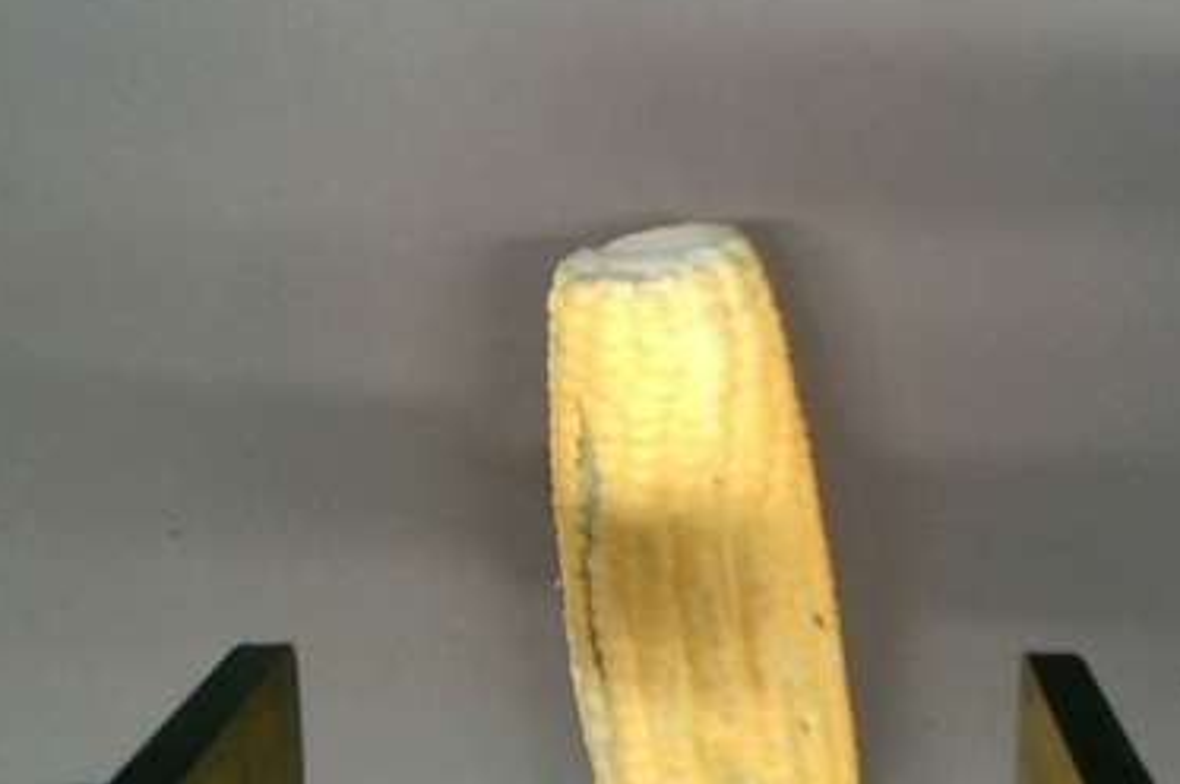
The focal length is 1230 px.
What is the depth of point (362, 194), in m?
0.227
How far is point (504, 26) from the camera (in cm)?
21.8
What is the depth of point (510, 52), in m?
0.220
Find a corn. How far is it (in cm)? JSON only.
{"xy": [697, 580], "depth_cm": 20.3}
